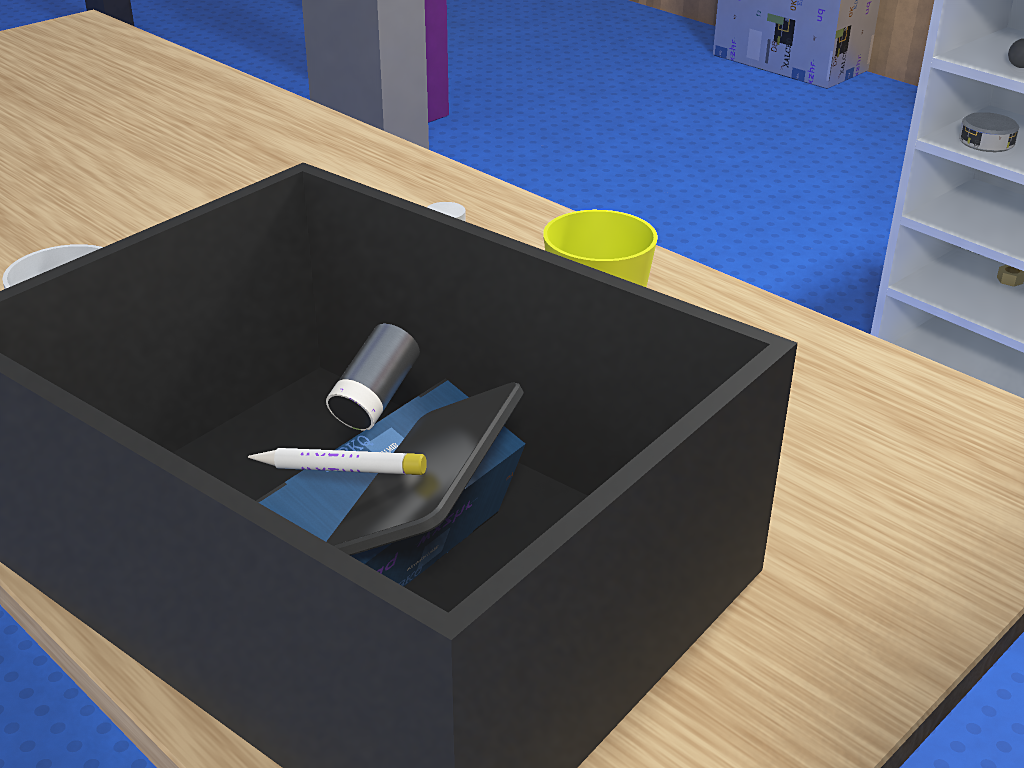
- the marker at pixel (x=344, y=461) camera depth: 69 cm
- the phone at pixel (x=444, y=476) z distance from camera: 66 cm
- viewer distance to the battery at pixel (x=373, y=377): 76 cm
- the marker at pixel (x=344, y=461) distance from the phone at pixel (x=444, y=476): 6 cm
